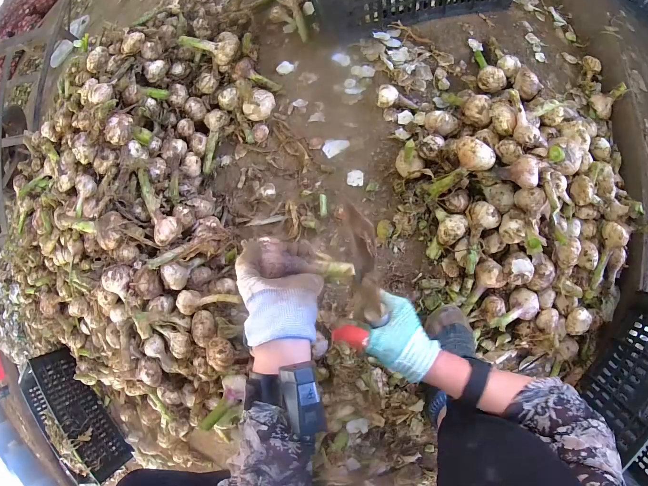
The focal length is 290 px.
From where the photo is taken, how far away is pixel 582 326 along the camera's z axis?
13.46 inches

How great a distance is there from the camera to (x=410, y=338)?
28.5 centimetres

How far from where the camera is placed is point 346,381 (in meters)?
0.423

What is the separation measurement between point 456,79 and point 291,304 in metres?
0.490

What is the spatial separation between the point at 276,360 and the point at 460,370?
0.189 m

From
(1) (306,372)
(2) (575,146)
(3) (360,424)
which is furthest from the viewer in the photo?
(3) (360,424)

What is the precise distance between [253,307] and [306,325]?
58 millimetres

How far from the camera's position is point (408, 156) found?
0.471 meters

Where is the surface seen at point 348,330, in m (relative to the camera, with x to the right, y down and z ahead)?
(0.025, 0.090, 0.294)

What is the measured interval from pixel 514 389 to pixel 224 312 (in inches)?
16.81

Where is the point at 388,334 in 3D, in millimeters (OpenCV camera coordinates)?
(65, 94, 284)

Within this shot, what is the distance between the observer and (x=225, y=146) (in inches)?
20.47

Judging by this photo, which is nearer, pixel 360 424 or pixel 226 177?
pixel 360 424

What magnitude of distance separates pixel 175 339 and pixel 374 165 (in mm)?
436

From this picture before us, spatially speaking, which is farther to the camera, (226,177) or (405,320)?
(226,177)

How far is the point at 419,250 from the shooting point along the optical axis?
1.554 ft

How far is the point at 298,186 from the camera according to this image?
49.6 cm

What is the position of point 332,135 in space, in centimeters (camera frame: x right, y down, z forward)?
(1.3, -18.6, 48.4)

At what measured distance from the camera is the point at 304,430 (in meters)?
0.227

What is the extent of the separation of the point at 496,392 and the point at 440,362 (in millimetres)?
72

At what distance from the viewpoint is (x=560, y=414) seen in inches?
7.18

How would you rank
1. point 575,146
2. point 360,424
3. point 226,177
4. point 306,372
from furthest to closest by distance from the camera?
point 226,177
point 360,424
point 575,146
point 306,372

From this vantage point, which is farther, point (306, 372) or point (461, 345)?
point (461, 345)
